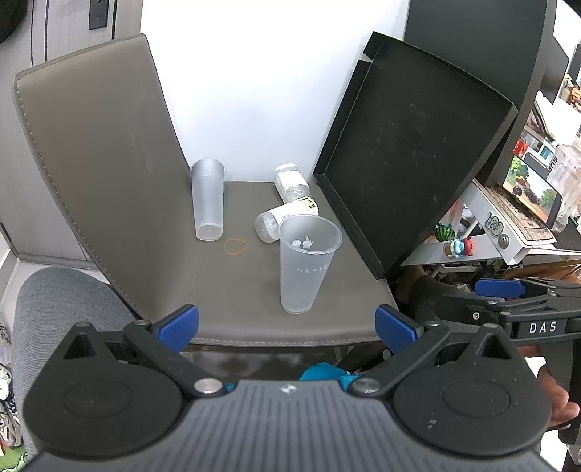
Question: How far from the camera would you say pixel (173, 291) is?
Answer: I'd say 42.1 cm.

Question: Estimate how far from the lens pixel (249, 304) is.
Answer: Close to 43.7 cm.

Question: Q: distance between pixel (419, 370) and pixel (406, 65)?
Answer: approx 52.7 cm

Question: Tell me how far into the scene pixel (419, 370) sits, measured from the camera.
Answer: 6.8 cm.

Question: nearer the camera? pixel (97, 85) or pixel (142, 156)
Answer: It's pixel (97, 85).

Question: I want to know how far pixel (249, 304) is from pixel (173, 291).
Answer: I get 13.1 cm.

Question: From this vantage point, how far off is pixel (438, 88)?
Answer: Around 34.1 cm.

